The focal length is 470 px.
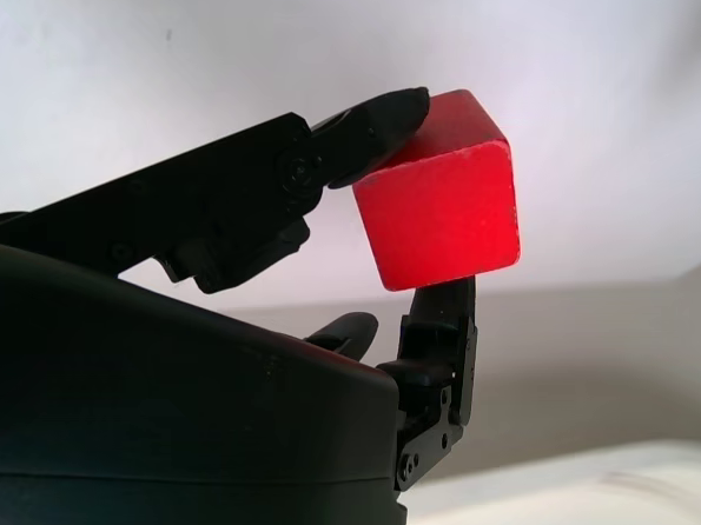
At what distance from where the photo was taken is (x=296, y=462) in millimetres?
71

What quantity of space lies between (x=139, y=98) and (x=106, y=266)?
27.4 cm

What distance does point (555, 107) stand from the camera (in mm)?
372

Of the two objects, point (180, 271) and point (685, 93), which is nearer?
point (180, 271)

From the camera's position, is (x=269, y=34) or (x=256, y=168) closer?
(x=256, y=168)

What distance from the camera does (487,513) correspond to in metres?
0.63

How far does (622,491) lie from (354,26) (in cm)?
67.5

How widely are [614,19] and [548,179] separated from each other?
18.7 centimetres

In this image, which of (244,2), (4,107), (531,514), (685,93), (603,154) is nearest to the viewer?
(244,2)

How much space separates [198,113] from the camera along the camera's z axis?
1.062 ft

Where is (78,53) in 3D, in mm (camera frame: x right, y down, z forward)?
(-158, -122, 269)

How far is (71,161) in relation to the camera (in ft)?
1.12

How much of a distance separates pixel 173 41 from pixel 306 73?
83 mm

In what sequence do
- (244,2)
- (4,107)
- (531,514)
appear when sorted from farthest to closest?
(531,514), (4,107), (244,2)

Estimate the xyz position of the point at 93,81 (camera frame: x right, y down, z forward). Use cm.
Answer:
(-15.9, -11.2, 28.7)

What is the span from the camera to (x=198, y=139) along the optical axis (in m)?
0.34

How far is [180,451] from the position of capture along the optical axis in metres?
0.06

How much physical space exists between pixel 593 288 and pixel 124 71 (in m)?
0.69

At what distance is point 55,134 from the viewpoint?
318 mm

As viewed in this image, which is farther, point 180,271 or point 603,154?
point 603,154

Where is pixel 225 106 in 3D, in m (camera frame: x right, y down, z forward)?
(-0.087, -0.108, 0.322)

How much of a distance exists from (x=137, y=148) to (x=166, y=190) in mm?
302

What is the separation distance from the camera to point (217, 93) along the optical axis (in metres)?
0.31
